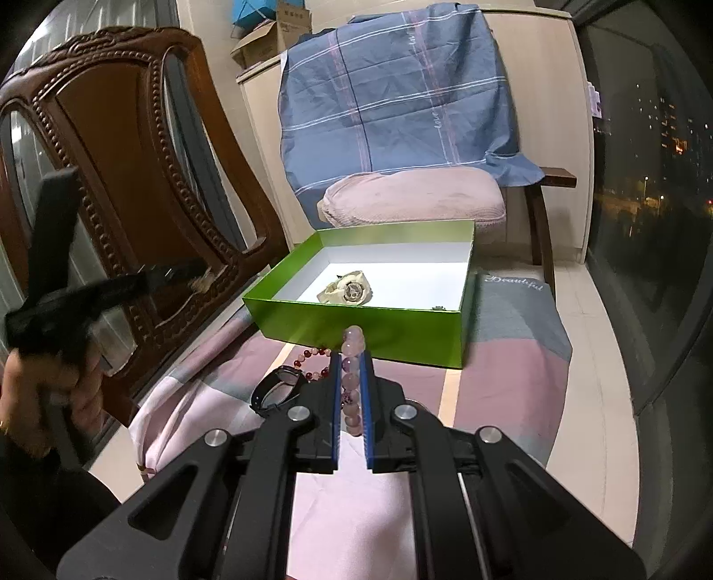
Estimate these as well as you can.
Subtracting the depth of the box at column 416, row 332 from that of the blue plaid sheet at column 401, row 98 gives 595 mm.
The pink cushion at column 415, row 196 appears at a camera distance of 488 mm.
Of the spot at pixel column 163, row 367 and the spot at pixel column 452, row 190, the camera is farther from the spot at pixel column 452, row 190.
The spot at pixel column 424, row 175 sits 625 mm from the camera.
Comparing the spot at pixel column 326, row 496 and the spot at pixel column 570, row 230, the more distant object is the spot at pixel column 570, row 230.
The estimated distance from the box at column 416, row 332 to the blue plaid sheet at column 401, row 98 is 974 mm.
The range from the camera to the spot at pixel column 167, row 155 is 294 mm.
